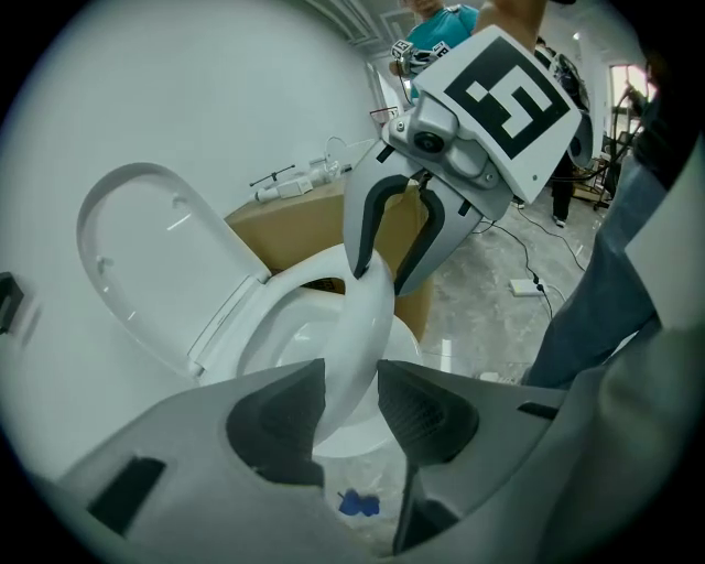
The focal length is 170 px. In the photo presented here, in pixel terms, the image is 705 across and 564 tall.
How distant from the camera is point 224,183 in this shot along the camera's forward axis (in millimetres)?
594

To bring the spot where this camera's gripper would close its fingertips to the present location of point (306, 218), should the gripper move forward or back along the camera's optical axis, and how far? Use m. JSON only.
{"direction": "forward", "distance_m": 0.259}

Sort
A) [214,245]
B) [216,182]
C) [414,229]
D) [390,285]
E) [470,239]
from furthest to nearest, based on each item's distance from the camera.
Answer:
[470,239] → [216,182] → [214,245] → [414,229] → [390,285]

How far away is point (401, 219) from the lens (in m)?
0.299

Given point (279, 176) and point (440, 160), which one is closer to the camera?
point (440, 160)

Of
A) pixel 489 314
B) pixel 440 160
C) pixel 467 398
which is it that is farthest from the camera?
pixel 489 314

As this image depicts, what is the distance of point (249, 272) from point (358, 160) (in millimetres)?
522

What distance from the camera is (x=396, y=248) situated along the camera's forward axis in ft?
1.107

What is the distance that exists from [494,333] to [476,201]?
91.7 cm

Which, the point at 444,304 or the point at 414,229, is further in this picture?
the point at 444,304

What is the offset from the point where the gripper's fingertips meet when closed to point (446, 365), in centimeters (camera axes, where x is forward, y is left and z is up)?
(52.8, -41.0, -33.2)

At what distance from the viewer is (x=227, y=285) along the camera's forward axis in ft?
1.418

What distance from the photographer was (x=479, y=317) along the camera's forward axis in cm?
74.5

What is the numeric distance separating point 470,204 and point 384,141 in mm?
72

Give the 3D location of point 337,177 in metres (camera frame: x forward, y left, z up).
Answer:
(0.526, 0.053, 0.352)

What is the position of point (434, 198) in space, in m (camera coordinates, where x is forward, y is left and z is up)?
(0.103, -0.057, 0.056)

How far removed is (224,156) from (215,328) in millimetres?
772

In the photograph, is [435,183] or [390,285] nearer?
[435,183]

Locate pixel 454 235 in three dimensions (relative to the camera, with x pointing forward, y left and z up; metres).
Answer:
(0.107, -0.073, 0.031)

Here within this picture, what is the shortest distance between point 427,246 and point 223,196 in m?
0.883

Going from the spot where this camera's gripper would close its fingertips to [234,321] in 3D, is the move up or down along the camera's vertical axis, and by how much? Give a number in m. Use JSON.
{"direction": "down", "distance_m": 0.067}

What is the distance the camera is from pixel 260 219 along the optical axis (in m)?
0.423

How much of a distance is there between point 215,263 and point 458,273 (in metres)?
1.223

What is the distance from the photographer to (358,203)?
12.0cm

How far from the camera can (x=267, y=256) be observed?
1.708ft

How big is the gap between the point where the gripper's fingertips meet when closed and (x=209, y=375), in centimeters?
46.0

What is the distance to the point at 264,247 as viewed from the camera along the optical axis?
1.620 feet
